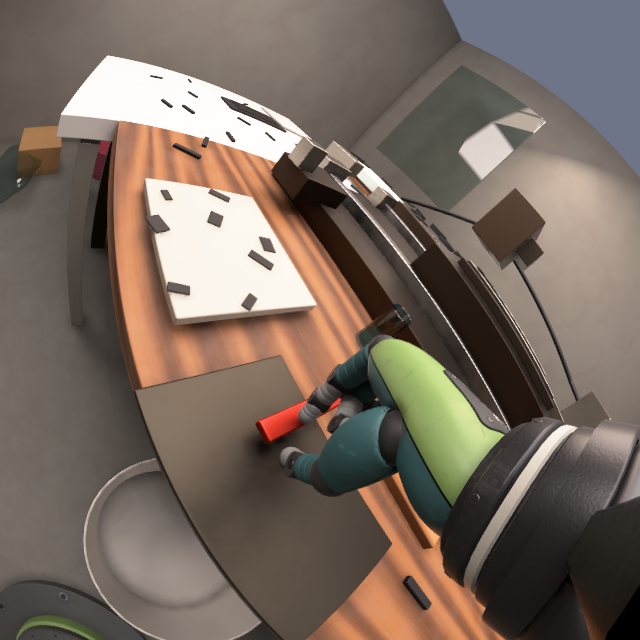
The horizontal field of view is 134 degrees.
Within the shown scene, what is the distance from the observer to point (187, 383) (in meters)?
0.179

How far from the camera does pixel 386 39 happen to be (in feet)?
4.820

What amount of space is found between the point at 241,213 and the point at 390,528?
434mm

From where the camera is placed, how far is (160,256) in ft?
0.731

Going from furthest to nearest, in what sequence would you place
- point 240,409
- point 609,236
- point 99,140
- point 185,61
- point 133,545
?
point 609,236, point 185,61, point 133,545, point 99,140, point 240,409

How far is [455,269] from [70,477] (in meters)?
1.132

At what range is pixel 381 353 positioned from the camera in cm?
12.4

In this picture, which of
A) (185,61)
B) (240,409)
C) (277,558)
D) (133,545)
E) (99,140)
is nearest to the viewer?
(277,558)

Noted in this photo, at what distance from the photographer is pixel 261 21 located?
104.3 cm

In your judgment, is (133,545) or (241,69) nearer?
(133,545)

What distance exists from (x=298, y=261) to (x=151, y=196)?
23.4 cm

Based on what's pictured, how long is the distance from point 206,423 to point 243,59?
233.0cm

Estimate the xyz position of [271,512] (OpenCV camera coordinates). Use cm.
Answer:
(-3.4, 13.6, 15.7)

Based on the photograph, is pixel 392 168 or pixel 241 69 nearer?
pixel 241 69

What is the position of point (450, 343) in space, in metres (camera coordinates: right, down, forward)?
(0.242, 0.044, 0.466)

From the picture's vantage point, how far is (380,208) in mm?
835

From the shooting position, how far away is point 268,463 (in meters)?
0.181

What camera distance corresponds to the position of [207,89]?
0.841 meters

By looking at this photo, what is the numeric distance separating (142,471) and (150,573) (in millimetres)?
338

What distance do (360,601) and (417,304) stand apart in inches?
18.64

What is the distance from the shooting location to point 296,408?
20.1 cm

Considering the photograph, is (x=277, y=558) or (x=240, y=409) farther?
(x=240, y=409)

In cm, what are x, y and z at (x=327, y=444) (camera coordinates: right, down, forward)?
(0.3, 5.3, 10.7)
